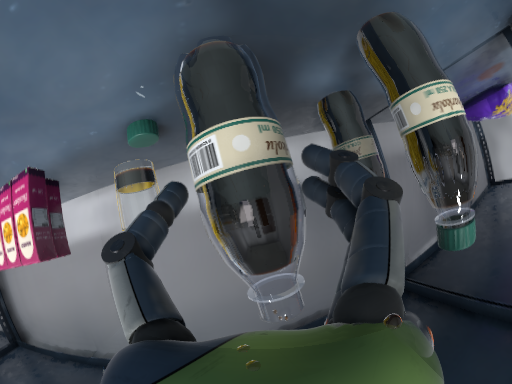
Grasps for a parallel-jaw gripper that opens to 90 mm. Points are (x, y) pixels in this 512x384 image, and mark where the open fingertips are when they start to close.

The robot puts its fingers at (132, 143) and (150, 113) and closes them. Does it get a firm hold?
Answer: Yes

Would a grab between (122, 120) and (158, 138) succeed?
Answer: Yes

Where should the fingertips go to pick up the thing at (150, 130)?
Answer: [[126, 116], [161, 138]]

